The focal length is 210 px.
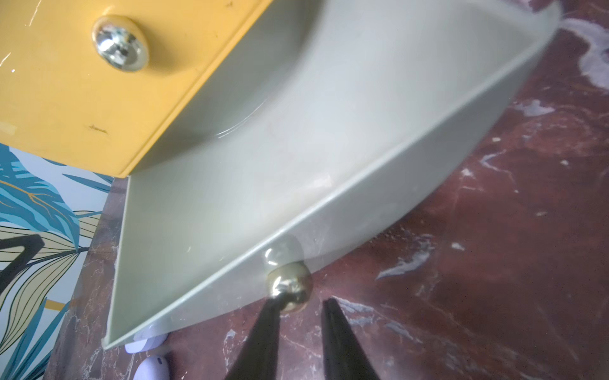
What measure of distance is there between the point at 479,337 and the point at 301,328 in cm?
10.3

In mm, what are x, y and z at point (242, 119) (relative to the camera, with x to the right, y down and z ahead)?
(-54, -62, 208)

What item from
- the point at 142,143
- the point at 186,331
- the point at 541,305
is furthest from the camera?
the point at 186,331

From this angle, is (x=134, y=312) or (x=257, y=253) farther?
(x=134, y=312)

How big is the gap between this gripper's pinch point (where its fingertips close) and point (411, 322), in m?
0.07

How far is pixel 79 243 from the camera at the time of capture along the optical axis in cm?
55.8

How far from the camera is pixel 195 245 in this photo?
0.17m

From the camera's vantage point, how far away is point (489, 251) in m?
0.11

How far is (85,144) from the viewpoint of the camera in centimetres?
14.7

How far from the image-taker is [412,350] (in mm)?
116

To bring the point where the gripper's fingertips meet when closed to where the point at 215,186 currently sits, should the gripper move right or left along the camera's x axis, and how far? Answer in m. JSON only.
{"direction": "left", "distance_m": 0.075}

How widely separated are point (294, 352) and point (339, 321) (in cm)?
10.2

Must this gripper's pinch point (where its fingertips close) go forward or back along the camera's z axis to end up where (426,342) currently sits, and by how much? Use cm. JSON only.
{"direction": "forward", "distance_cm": 1.8}

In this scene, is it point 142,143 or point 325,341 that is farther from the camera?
point 142,143

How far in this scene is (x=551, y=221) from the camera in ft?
0.33

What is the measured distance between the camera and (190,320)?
0.12 meters

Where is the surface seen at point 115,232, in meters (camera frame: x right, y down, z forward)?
(-0.383, 0.089, 0.447)

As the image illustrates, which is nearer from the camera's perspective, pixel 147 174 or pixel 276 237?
pixel 276 237

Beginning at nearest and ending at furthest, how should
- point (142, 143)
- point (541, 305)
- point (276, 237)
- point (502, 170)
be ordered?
point (276, 237), point (541, 305), point (502, 170), point (142, 143)

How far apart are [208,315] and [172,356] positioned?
6.62 inches

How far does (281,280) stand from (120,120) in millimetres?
142

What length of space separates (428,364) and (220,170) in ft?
0.63

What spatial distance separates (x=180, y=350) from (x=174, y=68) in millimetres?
250

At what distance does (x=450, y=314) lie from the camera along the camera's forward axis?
0.364 feet

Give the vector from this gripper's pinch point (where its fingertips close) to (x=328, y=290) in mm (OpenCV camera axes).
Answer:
(20, 17, 56)

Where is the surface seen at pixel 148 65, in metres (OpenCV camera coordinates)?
(-0.085, -0.064, 0.120)

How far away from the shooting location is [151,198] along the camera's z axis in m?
0.18
